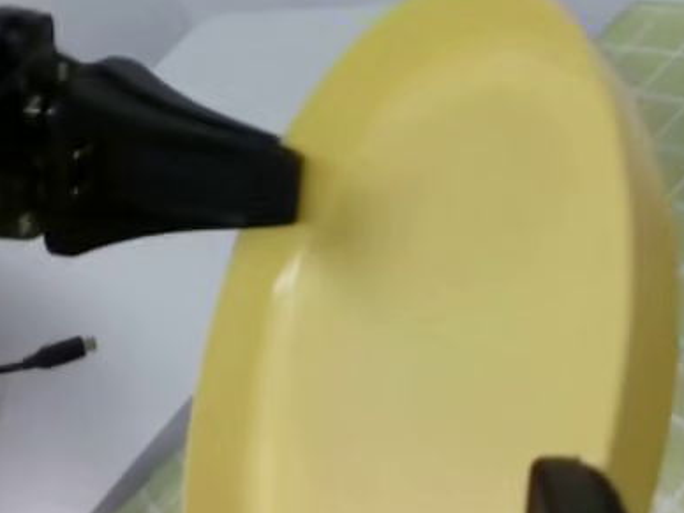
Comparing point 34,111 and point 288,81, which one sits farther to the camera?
point 288,81

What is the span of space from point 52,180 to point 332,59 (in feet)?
2.642

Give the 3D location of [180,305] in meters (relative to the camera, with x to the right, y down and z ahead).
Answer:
(-0.134, 0.041, 0.884)

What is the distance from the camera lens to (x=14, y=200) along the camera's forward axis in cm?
33.0

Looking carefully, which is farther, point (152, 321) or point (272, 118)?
point (272, 118)

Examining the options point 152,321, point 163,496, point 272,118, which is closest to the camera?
point 163,496

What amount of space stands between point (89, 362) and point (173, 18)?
722mm

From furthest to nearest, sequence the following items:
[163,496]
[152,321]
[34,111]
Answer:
[152,321], [163,496], [34,111]

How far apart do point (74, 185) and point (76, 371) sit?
59.8 centimetres

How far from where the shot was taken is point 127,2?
4.736 feet

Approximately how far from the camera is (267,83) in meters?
1.165

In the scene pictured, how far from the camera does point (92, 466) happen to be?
0.794 meters

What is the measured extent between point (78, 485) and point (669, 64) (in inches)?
20.78

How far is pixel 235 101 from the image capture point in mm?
1178

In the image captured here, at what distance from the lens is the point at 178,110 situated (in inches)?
13.51

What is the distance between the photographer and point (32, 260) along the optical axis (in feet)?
3.644

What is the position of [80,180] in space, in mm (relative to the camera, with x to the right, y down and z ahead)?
(-83, -24, 335)

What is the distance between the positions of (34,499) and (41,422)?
89 millimetres

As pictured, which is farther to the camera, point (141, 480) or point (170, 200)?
point (141, 480)

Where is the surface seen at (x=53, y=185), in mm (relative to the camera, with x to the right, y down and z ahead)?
(-90, -22, 332)

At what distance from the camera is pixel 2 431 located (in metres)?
0.909

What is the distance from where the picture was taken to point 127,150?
1.100ft

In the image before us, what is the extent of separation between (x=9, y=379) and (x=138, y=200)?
67.3 centimetres
